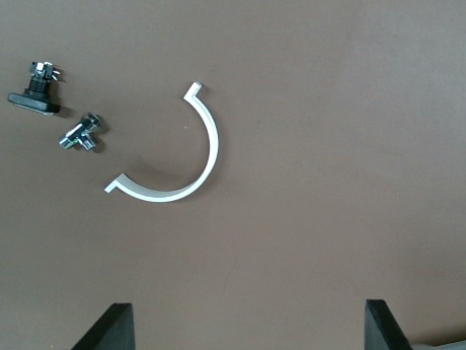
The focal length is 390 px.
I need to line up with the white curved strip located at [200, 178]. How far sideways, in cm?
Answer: left: 9.5 cm
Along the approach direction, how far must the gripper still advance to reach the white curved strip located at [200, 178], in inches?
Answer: 14.9 in
